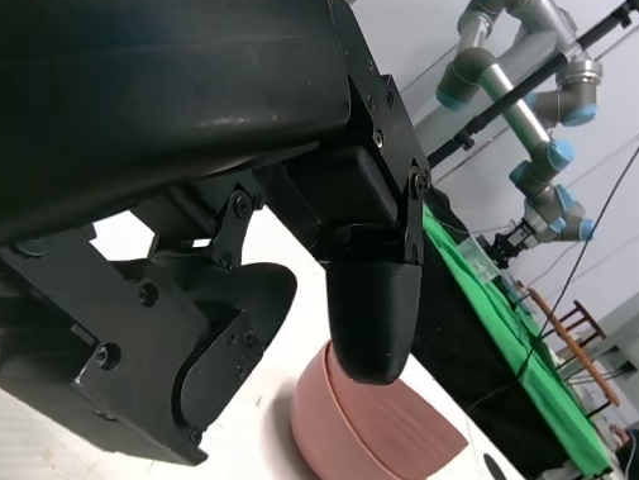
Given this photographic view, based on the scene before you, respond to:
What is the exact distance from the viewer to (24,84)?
0.056 m

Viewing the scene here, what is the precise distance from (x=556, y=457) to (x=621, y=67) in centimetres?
163.5

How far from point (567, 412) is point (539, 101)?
3.929ft

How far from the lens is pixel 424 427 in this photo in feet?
1.104

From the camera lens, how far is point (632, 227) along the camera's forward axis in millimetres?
2111

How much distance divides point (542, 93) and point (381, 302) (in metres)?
1.945

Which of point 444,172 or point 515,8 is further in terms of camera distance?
point 444,172

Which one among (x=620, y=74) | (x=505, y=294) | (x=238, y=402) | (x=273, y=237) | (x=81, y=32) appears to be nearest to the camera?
(x=81, y=32)

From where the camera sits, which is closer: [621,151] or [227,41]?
[227,41]

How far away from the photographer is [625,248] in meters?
2.135

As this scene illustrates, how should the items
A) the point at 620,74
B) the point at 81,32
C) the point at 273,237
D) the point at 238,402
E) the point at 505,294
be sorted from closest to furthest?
the point at 81,32 < the point at 238,402 < the point at 273,237 < the point at 505,294 < the point at 620,74

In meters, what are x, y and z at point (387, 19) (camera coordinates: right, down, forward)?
(0.285, -0.912, 2.084)

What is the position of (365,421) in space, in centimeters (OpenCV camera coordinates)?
(3.2, 12.7, 34.5)

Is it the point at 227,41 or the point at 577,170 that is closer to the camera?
the point at 227,41

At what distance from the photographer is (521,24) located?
1.780m

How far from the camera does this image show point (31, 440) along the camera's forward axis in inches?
8.30

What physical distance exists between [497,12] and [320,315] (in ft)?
5.189

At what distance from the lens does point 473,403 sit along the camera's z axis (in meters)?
1.047

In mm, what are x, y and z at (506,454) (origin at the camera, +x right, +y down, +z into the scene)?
(418, 479, 1073)

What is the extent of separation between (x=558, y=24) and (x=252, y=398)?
1.798 metres

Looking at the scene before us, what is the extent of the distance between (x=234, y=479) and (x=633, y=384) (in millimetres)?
1695

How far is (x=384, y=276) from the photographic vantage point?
12.9 centimetres

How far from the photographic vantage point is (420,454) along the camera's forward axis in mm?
336
